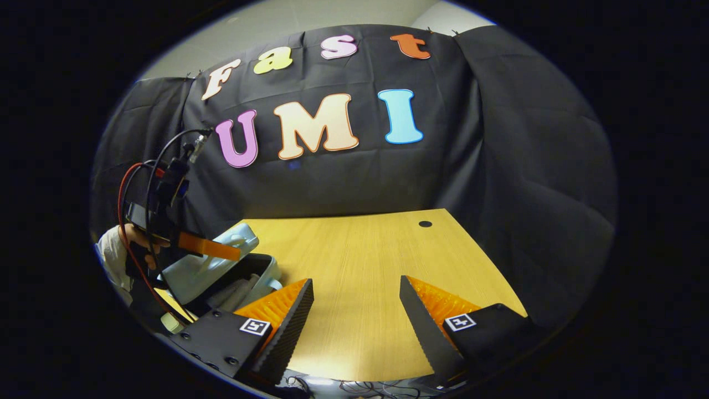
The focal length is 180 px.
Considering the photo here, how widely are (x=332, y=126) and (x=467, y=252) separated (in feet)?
2.57

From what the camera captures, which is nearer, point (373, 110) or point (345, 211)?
point (373, 110)

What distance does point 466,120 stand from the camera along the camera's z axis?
689 millimetres

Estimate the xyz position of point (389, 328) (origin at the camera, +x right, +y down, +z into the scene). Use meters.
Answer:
(0.072, 0.297, 0.281)

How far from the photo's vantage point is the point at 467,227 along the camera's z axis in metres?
0.86

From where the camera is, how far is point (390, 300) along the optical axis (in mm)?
362

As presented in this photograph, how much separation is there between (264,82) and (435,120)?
35.88 inches

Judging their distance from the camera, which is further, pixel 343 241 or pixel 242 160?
pixel 242 160

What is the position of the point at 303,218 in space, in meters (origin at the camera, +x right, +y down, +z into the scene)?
(-0.264, 0.081, 0.879)

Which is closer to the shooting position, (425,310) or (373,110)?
(425,310)

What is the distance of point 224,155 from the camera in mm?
737

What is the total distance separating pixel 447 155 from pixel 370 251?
631 millimetres

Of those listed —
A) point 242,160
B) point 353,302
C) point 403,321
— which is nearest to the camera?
point 403,321

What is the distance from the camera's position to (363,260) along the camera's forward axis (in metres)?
0.53

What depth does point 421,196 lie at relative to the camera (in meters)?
0.82

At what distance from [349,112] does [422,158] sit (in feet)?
1.35

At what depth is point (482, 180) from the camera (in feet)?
2.55

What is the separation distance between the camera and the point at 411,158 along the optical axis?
75.5cm

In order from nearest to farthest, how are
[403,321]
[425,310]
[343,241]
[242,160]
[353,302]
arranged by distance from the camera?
1. [425,310]
2. [403,321]
3. [353,302]
4. [343,241]
5. [242,160]

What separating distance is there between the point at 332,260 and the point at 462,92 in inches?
43.63

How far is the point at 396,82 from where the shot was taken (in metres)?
0.65

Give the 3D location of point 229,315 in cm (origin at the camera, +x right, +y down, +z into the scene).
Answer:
(-7.5, 7.4, 6.3)

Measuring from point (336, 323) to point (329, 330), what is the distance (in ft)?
0.09
